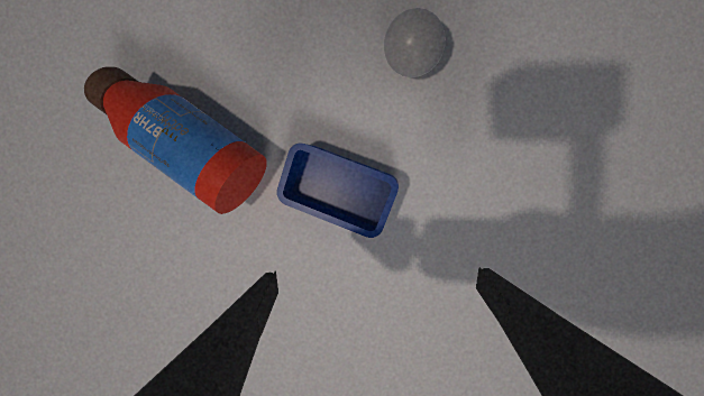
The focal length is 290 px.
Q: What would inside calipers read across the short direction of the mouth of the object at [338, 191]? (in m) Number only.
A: 0.033
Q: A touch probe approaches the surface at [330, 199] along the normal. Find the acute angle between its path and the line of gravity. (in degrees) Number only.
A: 0
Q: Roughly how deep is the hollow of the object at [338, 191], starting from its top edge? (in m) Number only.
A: 0.018
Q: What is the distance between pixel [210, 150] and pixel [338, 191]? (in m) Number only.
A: 0.082
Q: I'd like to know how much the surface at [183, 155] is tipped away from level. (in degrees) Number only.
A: 6
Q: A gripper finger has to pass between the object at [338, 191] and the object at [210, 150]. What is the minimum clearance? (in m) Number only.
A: 0.016
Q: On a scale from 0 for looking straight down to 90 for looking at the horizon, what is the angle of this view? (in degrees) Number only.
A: 12
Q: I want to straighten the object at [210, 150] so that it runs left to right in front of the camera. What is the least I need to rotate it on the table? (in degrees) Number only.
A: 35
